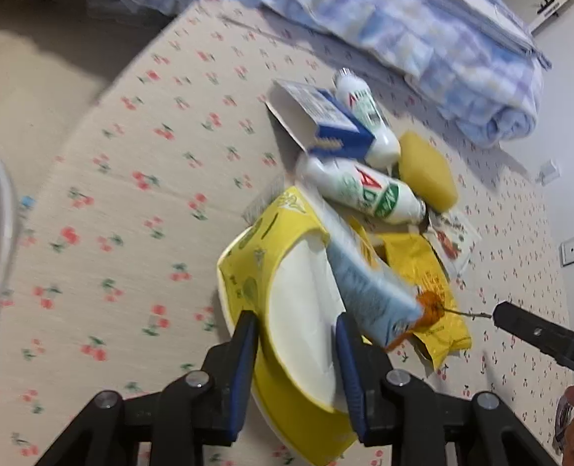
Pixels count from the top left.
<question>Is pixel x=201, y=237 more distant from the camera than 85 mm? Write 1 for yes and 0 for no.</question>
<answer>1</answer>
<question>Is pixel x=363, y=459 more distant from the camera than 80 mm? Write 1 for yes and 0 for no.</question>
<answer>1</answer>
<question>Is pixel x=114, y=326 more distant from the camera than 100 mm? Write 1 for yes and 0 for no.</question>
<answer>1</answer>
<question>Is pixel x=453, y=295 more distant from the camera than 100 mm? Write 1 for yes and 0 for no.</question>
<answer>1</answer>
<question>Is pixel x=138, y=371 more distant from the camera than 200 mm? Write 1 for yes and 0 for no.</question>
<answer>0</answer>
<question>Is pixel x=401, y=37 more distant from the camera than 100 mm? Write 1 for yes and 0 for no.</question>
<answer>1</answer>
